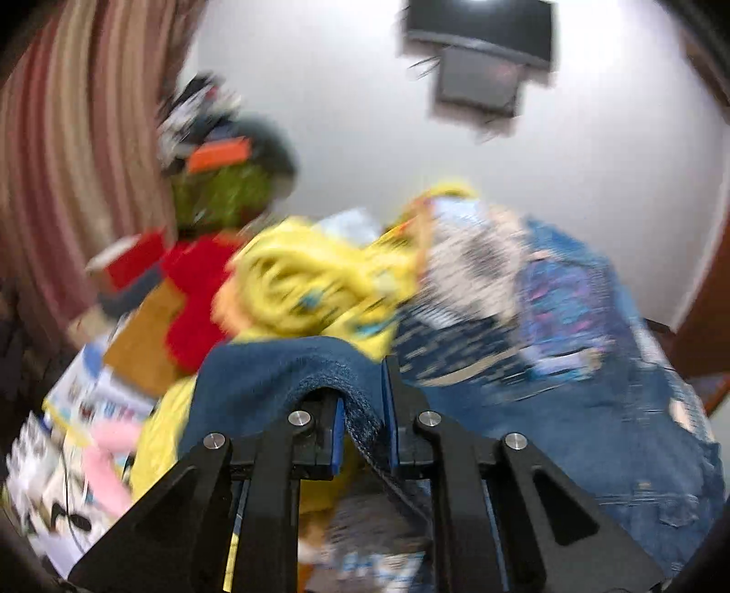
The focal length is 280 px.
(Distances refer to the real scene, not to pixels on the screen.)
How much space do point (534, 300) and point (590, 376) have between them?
0.232 meters

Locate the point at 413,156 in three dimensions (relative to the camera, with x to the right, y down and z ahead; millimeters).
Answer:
(239, -686, 1257)

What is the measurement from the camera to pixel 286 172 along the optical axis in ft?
4.702

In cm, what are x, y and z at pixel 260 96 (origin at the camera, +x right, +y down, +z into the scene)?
(-58.4, -111.5, 119.9)

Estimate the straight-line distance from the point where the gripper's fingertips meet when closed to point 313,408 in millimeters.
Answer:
48

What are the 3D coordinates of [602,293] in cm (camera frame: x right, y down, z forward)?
(51.3, -0.3, 44.6)

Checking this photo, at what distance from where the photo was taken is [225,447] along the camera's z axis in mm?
61

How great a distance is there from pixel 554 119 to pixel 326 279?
1.401 meters

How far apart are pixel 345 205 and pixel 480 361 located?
130.6 cm

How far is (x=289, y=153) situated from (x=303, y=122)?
0.635 feet

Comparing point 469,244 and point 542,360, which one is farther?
point 469,244

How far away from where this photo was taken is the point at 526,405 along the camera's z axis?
26.6 centimetres

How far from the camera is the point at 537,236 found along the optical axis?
0.606 meters

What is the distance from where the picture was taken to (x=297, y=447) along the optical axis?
2.67 inches

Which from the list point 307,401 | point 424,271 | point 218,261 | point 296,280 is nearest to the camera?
point 307,401

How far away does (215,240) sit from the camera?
409 mm

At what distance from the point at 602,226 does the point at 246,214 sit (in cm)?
194.5

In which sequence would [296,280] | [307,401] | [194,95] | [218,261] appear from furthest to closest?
1. [194,95]
2. [218,261]
3. [296,280]
4. [307,401]

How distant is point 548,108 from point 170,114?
2.017m

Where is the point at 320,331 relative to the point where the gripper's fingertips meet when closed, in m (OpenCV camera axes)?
(-0.056, 0.011, 0.221)

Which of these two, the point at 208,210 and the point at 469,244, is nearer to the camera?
the point at 469,244

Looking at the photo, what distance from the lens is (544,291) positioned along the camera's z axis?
49.6 centimetres

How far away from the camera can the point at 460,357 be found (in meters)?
0.350

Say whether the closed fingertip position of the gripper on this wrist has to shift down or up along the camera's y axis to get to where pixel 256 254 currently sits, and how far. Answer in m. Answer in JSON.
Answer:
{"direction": "up", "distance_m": 0.084}

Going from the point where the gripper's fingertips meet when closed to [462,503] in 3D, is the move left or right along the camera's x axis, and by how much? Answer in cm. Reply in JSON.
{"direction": "right", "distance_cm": 2.1}

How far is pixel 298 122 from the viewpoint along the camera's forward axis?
4.148ft

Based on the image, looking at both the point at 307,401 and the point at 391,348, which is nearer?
the point at 307,401
